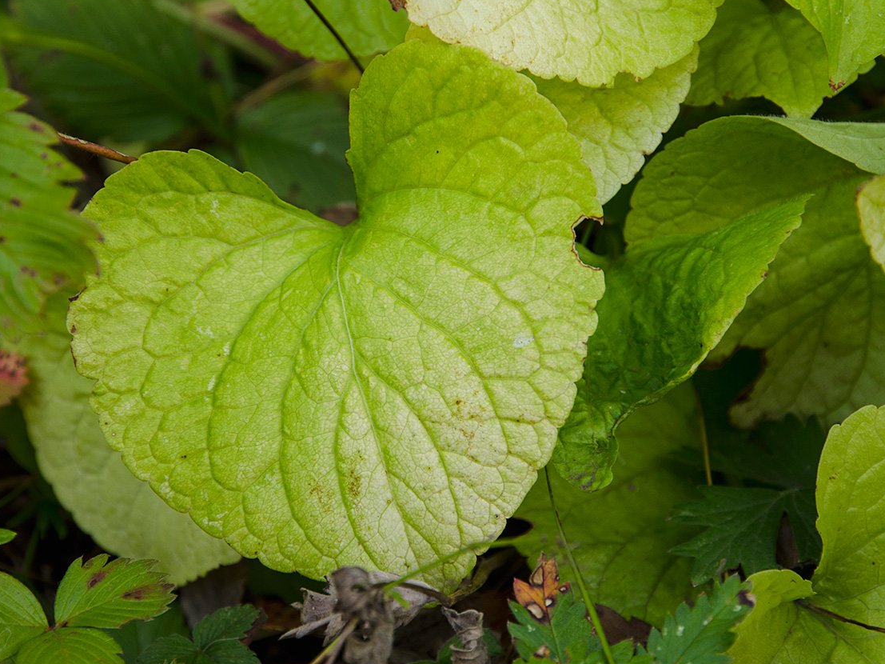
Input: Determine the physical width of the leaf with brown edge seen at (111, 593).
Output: 1.1 centimetres
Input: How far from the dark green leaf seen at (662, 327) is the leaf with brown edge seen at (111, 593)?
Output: 9.7 centimetres
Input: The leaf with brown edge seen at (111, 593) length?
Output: 1.8 centimetres
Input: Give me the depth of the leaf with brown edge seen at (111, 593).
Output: 15.5 centimetres
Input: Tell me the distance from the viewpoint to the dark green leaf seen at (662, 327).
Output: 16.1 centimetres
